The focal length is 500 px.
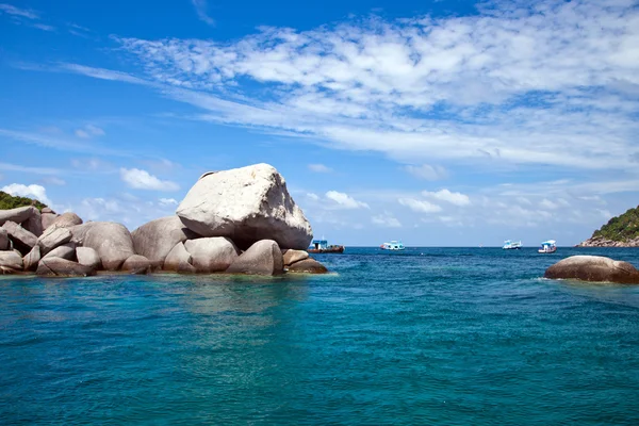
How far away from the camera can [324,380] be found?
9.93 metres

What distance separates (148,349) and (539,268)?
141ft

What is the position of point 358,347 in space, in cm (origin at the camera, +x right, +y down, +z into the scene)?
(99, 343, 1264)

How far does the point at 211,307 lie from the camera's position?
1888 cm

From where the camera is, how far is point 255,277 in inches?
1196

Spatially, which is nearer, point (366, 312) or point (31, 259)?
point (366, 312)

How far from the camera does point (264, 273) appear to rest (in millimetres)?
31391

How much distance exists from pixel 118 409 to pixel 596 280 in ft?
91.8

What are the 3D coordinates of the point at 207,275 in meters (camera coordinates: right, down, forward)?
(-7.10, 3.93, 31.33)

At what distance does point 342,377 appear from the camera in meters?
10.1

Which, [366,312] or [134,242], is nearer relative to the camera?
[366,312]

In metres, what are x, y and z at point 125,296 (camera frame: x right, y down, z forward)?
(-8.48, 3.65, 21.66)

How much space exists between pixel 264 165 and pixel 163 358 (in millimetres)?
24820

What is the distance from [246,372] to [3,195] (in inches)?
2202

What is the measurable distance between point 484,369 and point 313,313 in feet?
26.8

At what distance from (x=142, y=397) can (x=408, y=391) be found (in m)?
4.85

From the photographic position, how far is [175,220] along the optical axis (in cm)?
3581

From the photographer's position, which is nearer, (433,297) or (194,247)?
(433,297)

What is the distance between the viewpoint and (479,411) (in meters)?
8.33

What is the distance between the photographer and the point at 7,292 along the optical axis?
73.2 ft

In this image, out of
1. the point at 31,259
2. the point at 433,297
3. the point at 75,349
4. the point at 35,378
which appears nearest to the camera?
the point at 35,378

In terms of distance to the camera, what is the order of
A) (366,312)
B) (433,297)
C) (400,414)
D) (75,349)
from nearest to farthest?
(400,414) < (75,349) < (366,312) < (433,297)

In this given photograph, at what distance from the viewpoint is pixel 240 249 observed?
3534cm
